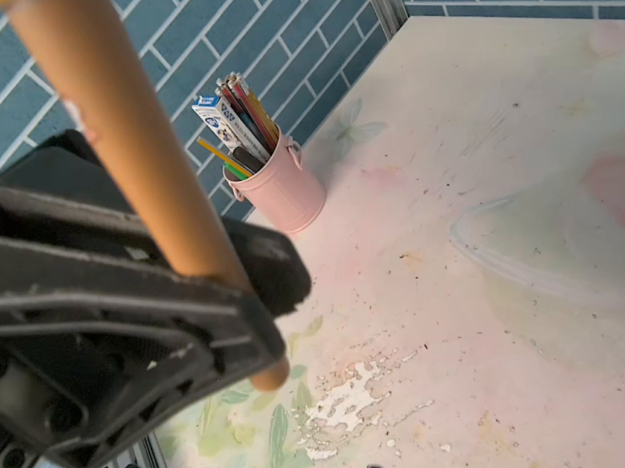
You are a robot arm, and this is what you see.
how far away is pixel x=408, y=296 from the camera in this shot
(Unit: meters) 0.436 meters.
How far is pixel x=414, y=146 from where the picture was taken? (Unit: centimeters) 54.3 centimeters.
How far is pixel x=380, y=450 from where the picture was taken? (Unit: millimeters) 371 millimeters.
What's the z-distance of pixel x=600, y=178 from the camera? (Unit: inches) 15.9 inches.
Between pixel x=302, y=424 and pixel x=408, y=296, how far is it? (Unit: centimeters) 16.8 centimeters.
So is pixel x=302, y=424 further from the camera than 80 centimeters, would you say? No.
